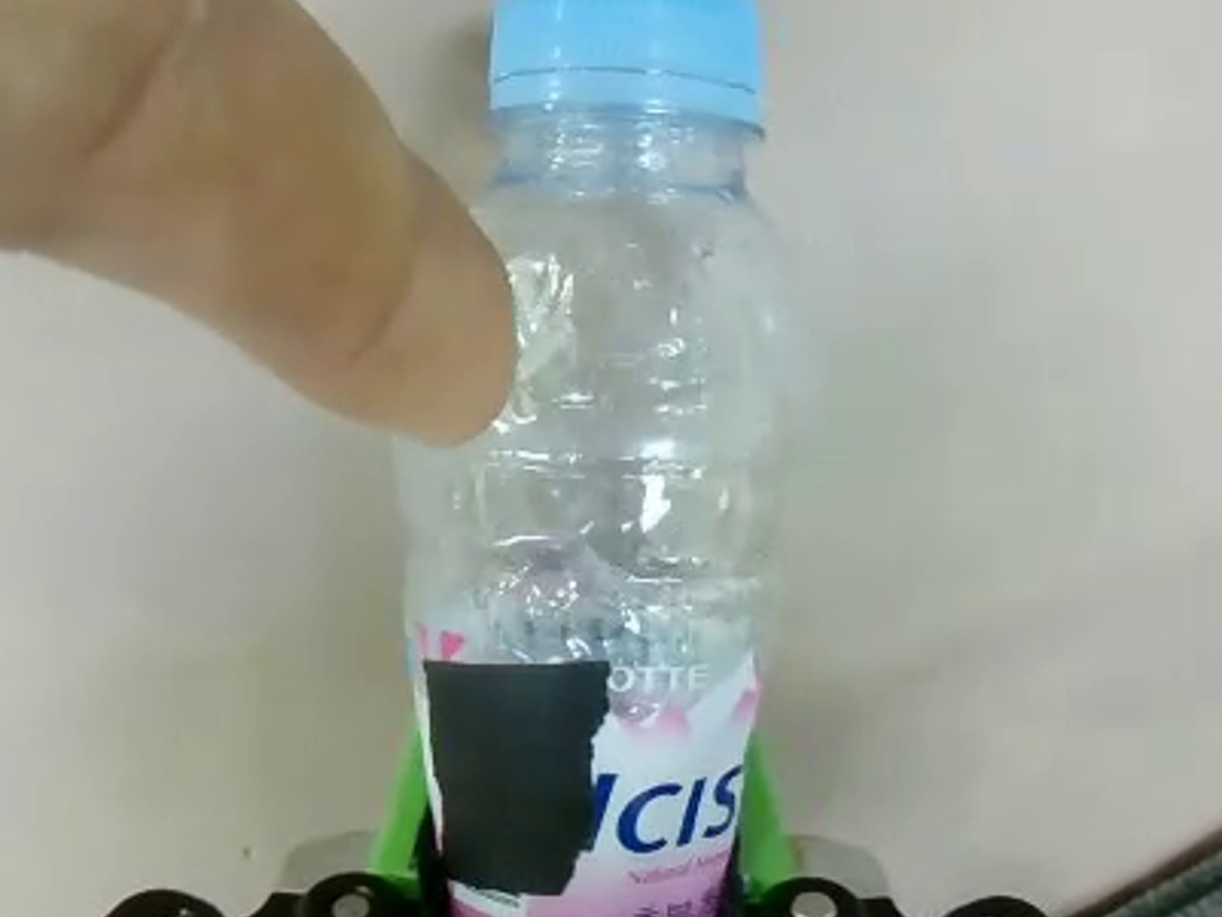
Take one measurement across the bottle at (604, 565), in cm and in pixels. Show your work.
Real span: about 3.9 cm
Endpoints: (410, 556), (773, 573)
Apparent span = sqrt((773 - 410)^2 + (573 - 556)^2) = 363 px
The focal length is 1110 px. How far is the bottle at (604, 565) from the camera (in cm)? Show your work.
Depth = focal length * real span / apparent span = 1110 * 3.9 / 363 = 11.9 cm
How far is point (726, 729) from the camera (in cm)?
11.5
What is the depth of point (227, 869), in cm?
17.2
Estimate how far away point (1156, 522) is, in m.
0.162
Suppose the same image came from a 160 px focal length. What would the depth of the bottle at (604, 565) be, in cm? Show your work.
Depth = focal length * real span / apparent span = 160 * 3.9 / 363 = 1.7 cm
